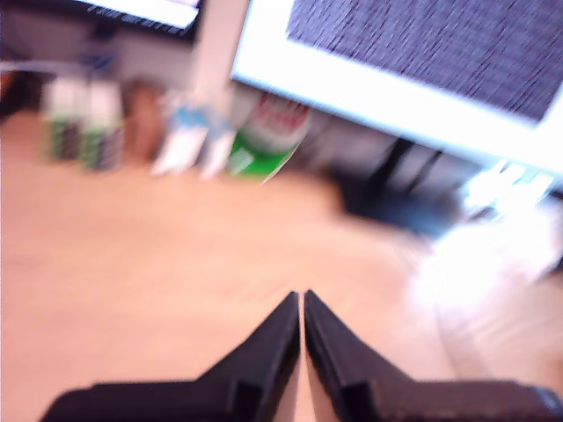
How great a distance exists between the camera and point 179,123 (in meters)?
0.475

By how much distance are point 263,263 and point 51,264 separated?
0.178 m

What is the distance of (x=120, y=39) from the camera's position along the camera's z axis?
50.7 centimetres

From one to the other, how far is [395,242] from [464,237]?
16.8cm

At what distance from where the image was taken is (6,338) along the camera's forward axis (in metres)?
0.238

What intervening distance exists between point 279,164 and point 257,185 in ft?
0.144

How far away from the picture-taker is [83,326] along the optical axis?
263 millimetres

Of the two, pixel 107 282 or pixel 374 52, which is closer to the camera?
pixel 107 282

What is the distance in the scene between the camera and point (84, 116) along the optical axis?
405 mm

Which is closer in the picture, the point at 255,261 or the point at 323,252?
the point at 255,261

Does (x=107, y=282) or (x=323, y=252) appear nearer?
(x=107, y=282)

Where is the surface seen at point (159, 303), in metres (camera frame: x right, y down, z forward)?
(-0.100, 0.064, 0.302)

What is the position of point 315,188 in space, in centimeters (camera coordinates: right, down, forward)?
(3.6, -4.6, 59.3)

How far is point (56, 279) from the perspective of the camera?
0.945 feet

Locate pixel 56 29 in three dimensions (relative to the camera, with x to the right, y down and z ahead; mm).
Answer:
(-283, -230, 481)

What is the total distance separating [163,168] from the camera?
466mm

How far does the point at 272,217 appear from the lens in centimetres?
47.5

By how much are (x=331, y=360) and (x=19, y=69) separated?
529 mm

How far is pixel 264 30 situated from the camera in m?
0.444

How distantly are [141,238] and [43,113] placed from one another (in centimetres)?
25.3

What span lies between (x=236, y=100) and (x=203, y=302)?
14.12 inches

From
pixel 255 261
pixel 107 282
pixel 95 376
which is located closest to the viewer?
pixel 95 376

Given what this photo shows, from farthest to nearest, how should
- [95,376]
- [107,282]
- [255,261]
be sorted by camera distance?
[255,261]
[107,282]
[95,376]
